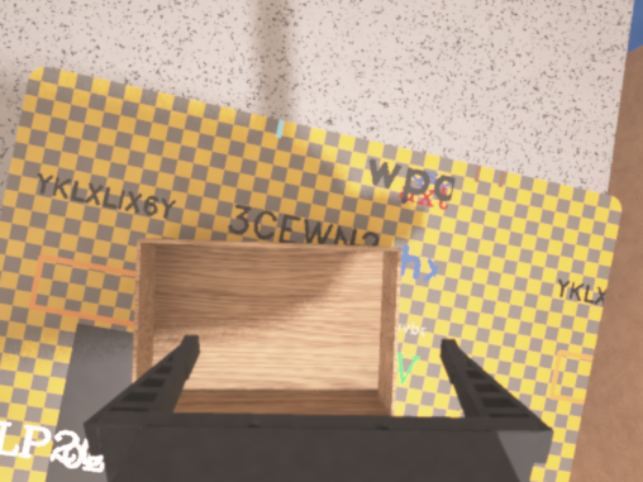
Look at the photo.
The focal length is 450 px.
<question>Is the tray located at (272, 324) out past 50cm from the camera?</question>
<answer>No.</answer>
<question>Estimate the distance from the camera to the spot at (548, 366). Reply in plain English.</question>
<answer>It's 36.1cm away.</answer>
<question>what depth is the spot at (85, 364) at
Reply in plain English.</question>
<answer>Approximately 32.2cm.</answer>
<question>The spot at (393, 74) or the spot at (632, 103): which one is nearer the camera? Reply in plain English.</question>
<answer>That would be the spot at (393, 74).</answer>
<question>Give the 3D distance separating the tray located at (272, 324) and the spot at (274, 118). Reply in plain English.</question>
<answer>About 15.2cm.</answer>
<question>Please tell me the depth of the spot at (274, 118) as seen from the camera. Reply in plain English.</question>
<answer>I'd estimate 33.5cm.</answer>
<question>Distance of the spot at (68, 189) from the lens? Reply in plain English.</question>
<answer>Approximately 31.9cm.</answer>
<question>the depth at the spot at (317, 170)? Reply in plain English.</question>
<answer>33.8cm from the camera.</answer>
